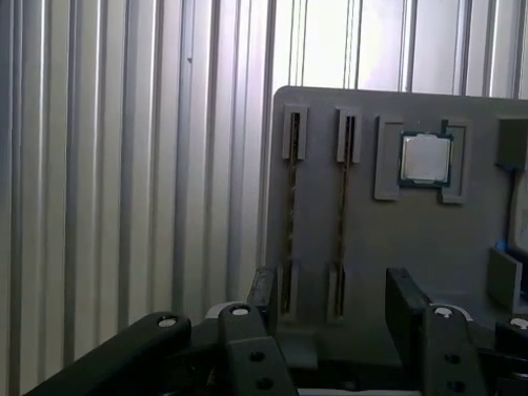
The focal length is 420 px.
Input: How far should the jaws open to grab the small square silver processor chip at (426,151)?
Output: 1.3 in.
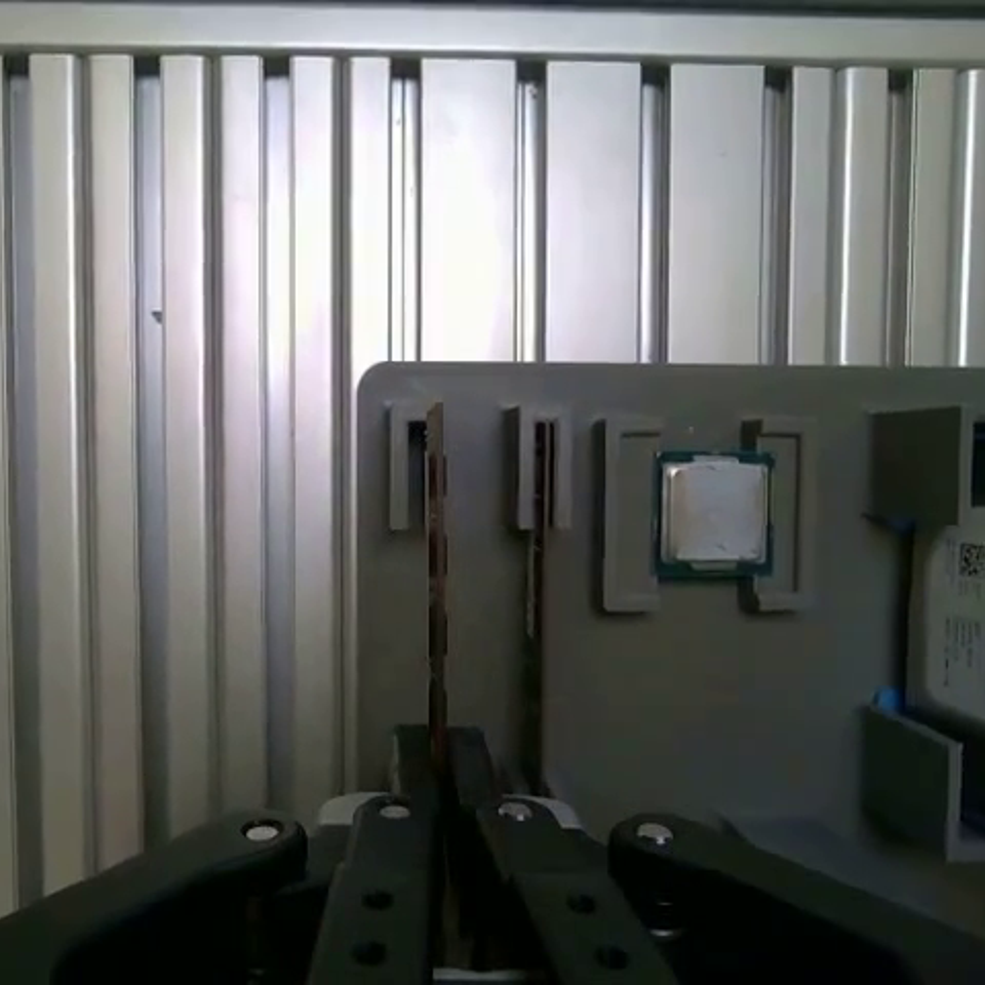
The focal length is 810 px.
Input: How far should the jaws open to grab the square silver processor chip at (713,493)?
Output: 1.3 in.
